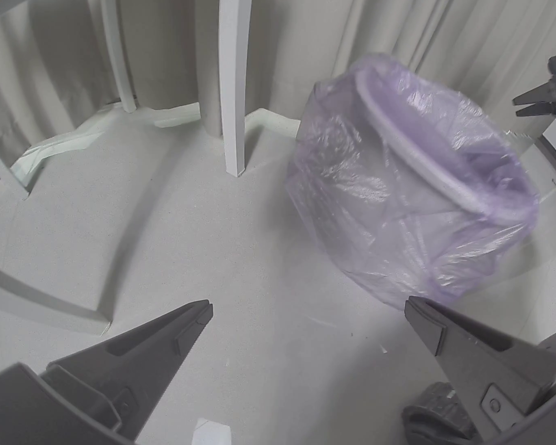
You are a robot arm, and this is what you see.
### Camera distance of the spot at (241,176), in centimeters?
Its depth is about 39.4 cm.

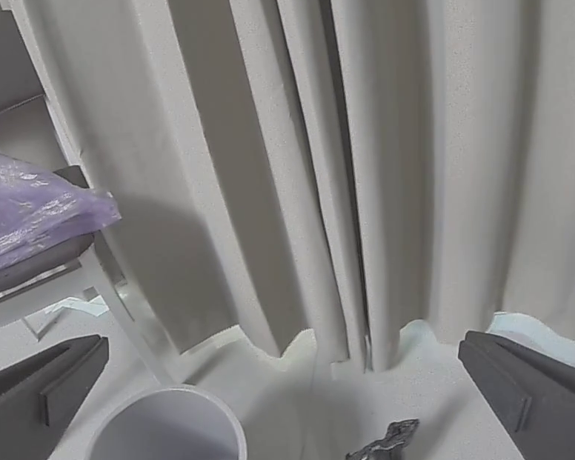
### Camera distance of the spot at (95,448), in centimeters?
Its depth is about 47.8 cm.

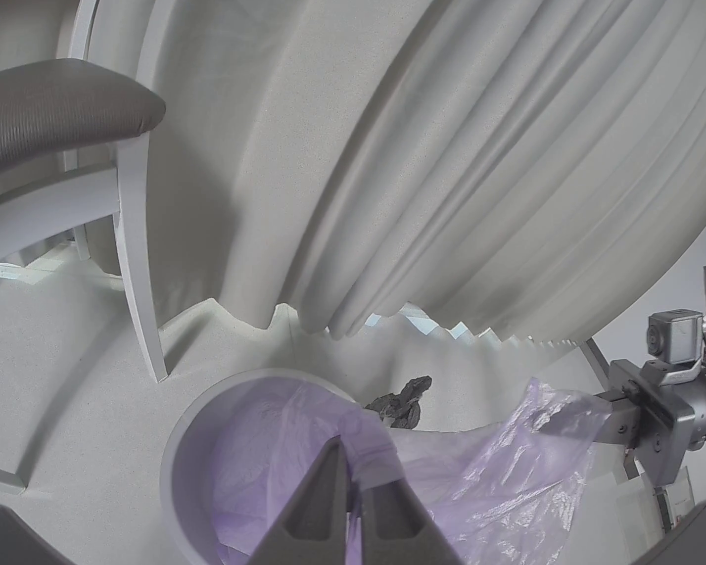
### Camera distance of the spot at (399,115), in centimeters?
Its depth is about 34.2 cm.

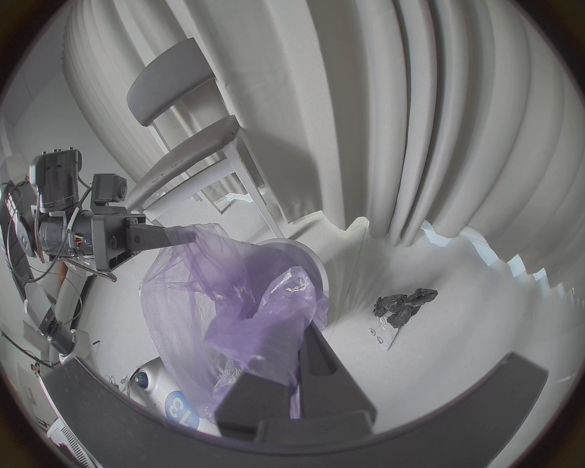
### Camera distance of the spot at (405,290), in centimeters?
Its depth is about 39.9 cm.

